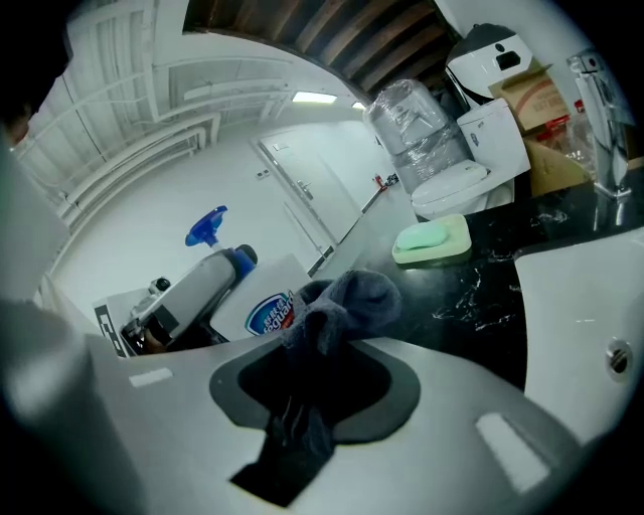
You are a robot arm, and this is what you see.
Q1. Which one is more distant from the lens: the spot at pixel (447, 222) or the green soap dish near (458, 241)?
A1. The spot at pixel (447, 222)

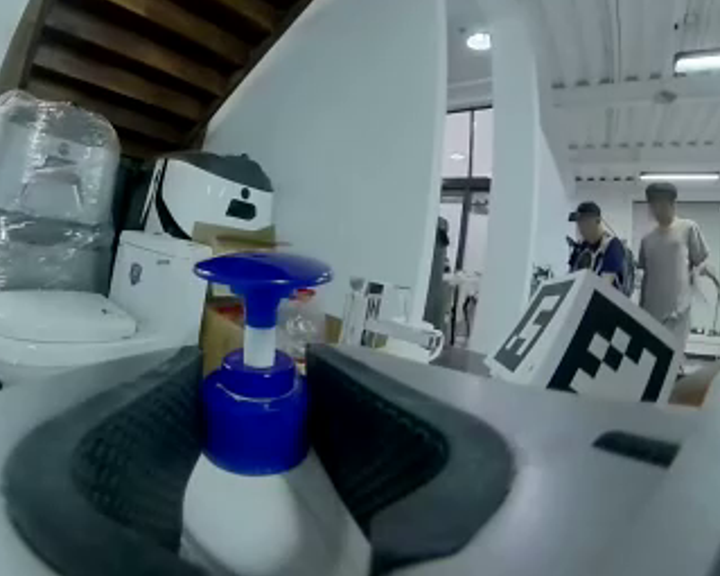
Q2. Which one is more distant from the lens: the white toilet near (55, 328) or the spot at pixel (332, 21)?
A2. The spot at pixel (332, 21)

